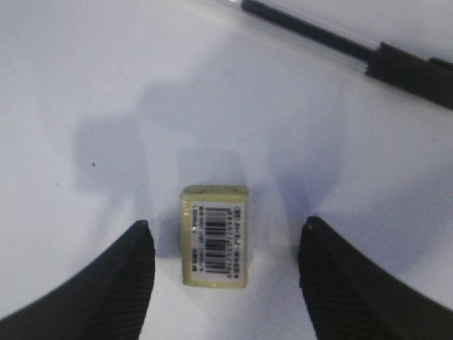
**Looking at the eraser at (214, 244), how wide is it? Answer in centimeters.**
2.2 cm

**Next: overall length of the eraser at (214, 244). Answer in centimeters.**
3.4 cm

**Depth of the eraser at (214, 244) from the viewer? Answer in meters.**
0.113 m

